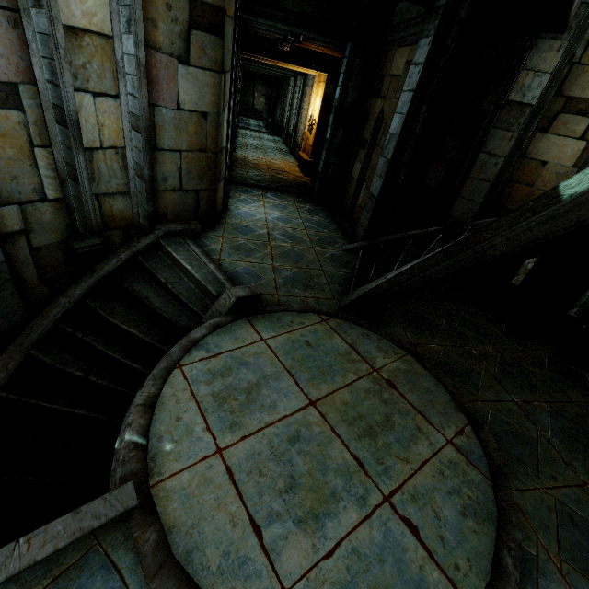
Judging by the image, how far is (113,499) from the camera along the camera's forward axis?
2.01 m

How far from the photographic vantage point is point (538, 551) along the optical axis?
232 cm

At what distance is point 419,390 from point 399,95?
5.54 meters

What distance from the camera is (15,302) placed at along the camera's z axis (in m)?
3.96

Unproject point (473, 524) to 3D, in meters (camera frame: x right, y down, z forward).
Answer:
(1.45, 1.86, 2.39)

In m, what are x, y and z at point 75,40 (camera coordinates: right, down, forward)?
(-2.56, -2.95, 3.43)

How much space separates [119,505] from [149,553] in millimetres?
363

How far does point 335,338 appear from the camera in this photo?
13.0 feet

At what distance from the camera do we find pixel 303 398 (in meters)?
3.06

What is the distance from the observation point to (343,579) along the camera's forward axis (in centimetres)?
196

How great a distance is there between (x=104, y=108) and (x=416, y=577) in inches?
232

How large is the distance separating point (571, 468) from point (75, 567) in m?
4.31

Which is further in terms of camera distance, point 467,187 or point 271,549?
point 467,187

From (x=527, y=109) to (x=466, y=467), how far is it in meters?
4.92

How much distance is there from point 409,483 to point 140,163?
5534 millimetres

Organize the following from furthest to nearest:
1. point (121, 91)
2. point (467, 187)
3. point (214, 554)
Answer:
point (467, 187), point (121, 91), point (214, 554)

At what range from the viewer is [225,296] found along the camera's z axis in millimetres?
3988

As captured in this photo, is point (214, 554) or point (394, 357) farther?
point (394, 357)

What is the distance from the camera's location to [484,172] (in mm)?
4844

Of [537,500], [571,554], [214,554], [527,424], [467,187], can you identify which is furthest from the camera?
[467,187]

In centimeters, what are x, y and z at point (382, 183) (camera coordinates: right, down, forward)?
(172, -217, 575)

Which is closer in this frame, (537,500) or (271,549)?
(271,549)

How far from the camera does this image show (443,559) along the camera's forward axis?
2154 millimetres
